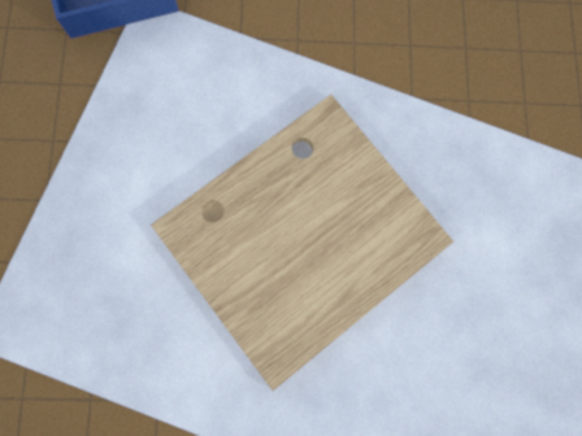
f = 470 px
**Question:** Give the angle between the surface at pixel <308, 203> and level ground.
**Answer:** 0°

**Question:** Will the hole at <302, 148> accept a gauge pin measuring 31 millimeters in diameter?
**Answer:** no

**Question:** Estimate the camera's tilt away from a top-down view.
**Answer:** 10°

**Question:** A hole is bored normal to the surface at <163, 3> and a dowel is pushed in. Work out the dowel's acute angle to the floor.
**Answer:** 0°

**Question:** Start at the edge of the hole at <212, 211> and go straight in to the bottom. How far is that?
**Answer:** 5 millimeters

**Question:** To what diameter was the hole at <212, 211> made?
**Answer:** 17 millimeters

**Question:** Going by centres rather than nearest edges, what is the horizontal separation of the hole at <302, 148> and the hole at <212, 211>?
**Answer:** 83 millimeters

